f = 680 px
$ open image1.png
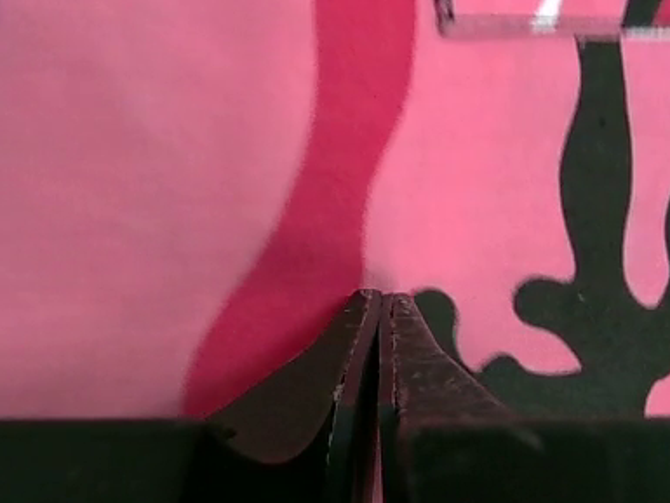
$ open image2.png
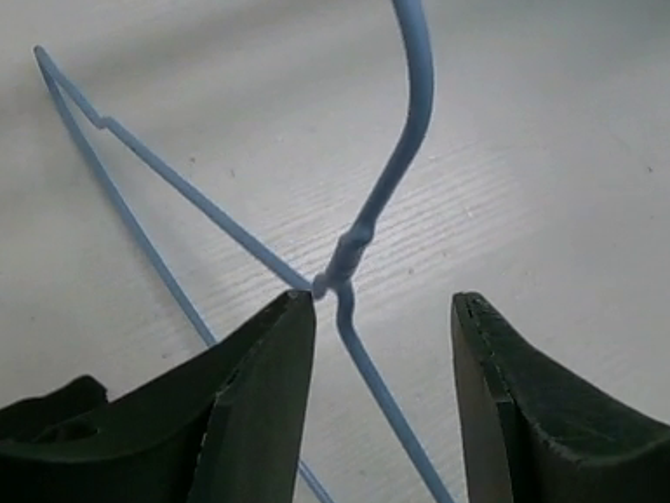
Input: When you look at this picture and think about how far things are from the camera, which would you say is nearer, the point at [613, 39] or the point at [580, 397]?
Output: The point at [580, 397]
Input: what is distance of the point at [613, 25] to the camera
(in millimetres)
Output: Around 355 millimetres
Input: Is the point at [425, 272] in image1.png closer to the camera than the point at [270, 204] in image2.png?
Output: Yes
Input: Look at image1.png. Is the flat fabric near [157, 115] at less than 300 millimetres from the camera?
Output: Yes
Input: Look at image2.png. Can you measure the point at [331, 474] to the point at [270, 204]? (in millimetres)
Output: Around 120 millimetres
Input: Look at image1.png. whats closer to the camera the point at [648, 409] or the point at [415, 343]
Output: The point at [415, 343]
